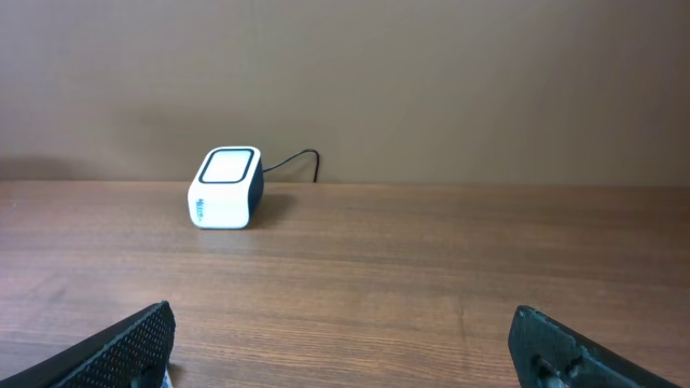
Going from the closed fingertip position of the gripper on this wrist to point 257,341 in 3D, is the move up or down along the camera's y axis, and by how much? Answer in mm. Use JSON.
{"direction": "down", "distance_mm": 102}

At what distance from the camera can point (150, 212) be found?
566mm

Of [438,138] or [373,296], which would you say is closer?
[373,296]

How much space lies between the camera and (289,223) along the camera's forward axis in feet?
1.69

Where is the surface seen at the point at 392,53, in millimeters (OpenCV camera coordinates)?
(78, -213, 534)

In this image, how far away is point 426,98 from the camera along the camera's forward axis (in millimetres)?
557

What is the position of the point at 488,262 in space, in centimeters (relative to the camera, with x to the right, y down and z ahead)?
(17.4, 8.2, 41.3)

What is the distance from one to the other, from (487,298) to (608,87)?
391mm

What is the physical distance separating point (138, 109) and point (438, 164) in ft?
1.80

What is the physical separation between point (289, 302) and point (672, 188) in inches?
24.81

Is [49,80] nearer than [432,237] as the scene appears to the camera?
No

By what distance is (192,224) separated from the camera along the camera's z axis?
52.6 centimetres

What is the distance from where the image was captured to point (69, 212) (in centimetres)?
58.0

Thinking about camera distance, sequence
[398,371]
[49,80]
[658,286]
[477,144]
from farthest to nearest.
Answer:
[49,80]
[477,144]
[658,286]
[398,371]

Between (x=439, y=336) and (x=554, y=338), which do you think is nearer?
(x=554, y=338)

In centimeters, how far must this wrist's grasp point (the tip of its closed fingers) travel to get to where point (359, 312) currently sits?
26.9

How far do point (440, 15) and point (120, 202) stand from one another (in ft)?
1.99

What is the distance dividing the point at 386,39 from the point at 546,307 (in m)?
0.41

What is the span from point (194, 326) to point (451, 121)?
46.4 cm

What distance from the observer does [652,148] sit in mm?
542

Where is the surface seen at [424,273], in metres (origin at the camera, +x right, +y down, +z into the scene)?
(0.094, 0.092, 0.400)

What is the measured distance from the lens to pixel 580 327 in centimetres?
32.0

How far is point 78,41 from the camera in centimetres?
59.4

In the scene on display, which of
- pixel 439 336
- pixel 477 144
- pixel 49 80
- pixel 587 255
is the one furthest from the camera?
pixel 49 80

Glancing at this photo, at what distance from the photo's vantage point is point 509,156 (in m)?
0.58

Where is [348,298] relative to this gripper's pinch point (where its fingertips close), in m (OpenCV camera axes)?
(0.008, 0.076, 0.274)

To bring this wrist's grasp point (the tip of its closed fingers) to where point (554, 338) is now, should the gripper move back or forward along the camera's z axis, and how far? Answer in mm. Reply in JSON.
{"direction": "back", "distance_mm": 19}
